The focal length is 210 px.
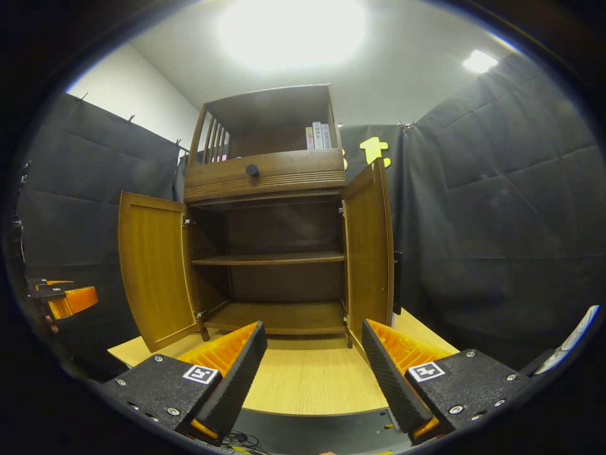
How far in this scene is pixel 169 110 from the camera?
136.2 centimetres

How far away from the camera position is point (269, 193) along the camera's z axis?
0.612 m

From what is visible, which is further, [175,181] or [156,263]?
[175,181]

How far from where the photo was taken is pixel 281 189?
1.980 ft

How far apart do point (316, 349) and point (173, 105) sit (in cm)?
253.6

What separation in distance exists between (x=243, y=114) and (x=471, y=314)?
1454mm

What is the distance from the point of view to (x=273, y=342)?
645mm

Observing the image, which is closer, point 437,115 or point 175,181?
point 437,115

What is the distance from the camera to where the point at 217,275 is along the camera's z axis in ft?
2.486

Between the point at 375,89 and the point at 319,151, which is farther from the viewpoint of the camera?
the point at 375,89

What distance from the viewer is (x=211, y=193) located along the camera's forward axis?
62.9cm

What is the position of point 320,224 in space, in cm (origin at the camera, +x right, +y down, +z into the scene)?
(7.1, -1.3, 82.6)

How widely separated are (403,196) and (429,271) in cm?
57.1

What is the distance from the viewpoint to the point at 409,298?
0.994m

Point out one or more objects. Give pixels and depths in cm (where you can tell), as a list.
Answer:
- white wall [129,82]
- light wooden tabletop [312,378]: 41.7 cm

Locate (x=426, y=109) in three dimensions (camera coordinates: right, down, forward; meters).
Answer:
(0.959, -1.085, 1.122)

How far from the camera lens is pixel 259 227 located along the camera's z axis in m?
0.841

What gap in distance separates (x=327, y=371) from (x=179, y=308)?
0.499 m
